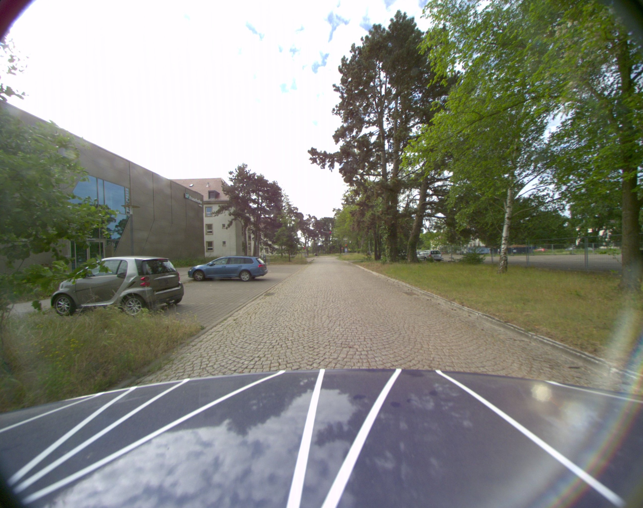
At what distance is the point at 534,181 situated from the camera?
911 centimetres

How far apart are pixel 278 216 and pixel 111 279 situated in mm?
36138

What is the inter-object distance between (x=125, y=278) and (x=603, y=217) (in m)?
14.9

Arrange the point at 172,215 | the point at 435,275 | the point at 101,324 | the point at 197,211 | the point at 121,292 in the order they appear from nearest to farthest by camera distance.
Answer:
the point at 101,324
the point at 121,292
the point at 435,275
the point at 172,215
the point at 197,211

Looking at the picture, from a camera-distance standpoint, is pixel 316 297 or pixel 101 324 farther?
pixel 316 297

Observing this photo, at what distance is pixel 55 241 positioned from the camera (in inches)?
133

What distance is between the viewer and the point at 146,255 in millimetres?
22085

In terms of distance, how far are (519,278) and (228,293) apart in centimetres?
1197

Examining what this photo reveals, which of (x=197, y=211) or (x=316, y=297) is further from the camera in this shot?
(x=197, y=211)

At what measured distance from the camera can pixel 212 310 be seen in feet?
23.3

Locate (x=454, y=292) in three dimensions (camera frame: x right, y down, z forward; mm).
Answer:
(4316, 1181, 7381)

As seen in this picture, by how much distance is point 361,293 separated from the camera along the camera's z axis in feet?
29.7

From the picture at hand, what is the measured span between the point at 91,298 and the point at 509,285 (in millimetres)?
12946

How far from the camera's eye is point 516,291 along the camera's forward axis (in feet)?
24.2

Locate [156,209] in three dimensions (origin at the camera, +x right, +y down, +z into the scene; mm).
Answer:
(-17388, -4878, 23603)

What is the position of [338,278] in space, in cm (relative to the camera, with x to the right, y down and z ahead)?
(102, 136, 1413)

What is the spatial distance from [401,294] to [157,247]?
82.9 feet

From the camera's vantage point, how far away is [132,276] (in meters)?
5.79

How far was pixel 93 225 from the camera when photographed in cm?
352

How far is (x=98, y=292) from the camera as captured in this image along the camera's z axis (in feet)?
18.6

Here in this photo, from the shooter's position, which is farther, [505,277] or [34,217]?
[505,277]

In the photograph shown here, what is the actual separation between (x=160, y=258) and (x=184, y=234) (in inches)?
205

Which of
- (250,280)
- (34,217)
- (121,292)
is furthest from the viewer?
(250,280)
